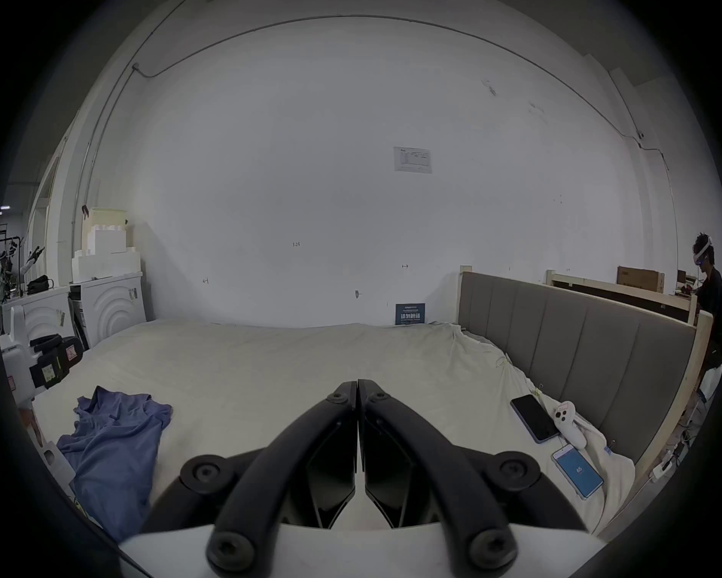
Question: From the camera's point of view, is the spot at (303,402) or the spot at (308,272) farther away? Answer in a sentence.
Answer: My answer is the spot at (308,272).

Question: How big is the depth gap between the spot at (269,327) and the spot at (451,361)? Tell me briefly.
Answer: 17.0 inches farther.

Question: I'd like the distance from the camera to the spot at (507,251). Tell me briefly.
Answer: Roughly 47.4 inches from the viewpoint.

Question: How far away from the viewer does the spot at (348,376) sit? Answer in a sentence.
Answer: Its depth is about 26.1 inches.

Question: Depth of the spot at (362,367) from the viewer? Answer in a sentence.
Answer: Its depth is about 28.4 inches.

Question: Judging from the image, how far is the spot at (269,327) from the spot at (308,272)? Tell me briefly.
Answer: Roughly 15.2 inches in a straight line.

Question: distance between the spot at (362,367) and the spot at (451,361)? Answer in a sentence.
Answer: The distance is about 12.7 inches.

